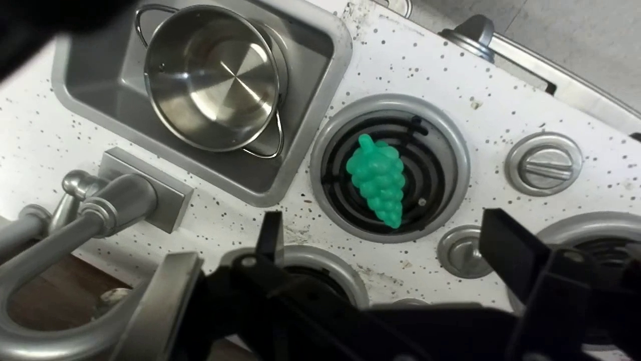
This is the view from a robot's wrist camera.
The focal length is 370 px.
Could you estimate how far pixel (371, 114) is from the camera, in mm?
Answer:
297
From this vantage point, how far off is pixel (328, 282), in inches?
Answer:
13.7
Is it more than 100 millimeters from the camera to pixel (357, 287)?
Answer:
yep
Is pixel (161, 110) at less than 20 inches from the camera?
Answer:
yep
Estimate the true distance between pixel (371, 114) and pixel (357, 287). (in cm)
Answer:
16.4
